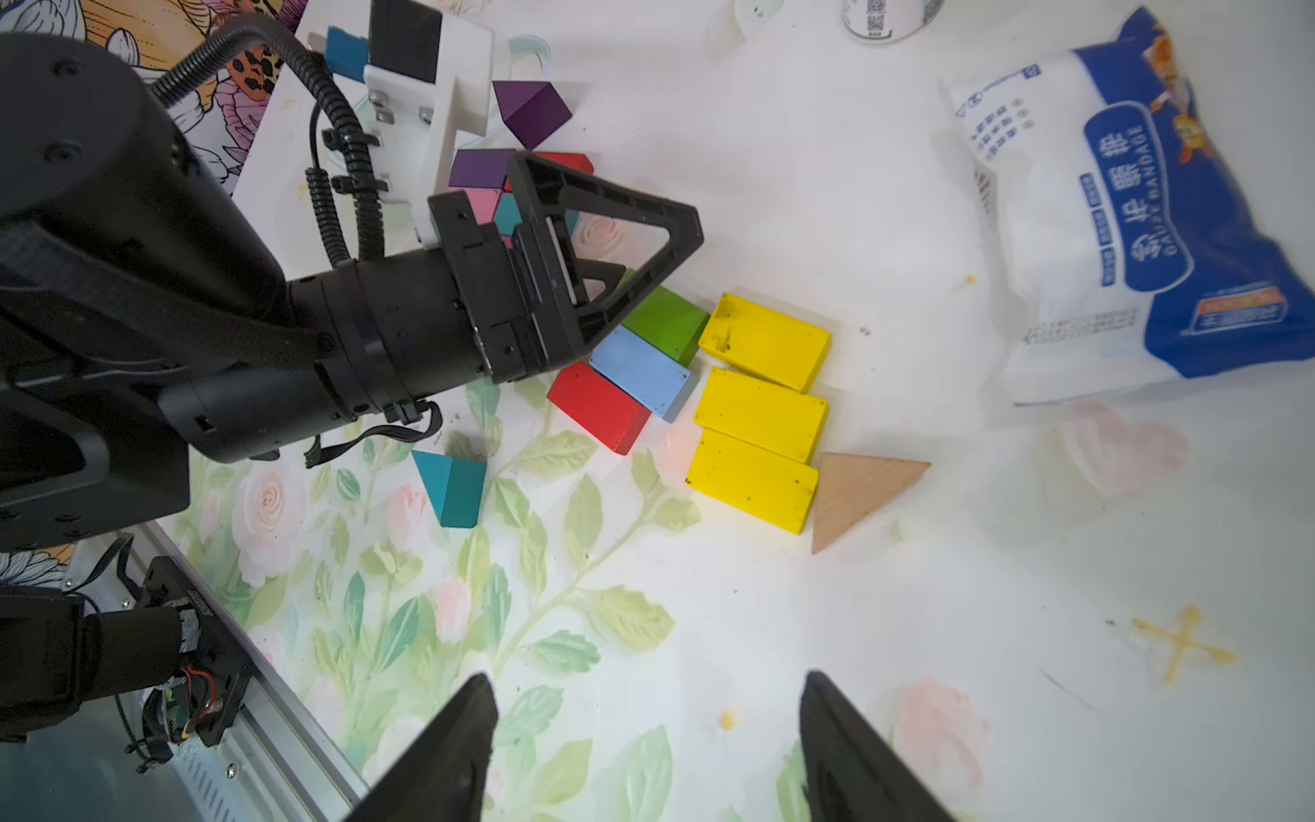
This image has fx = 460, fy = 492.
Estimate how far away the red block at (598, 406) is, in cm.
26.5
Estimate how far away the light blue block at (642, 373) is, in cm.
24.3
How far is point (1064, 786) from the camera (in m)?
0.172
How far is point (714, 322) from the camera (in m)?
0.246
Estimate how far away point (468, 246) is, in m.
0.167
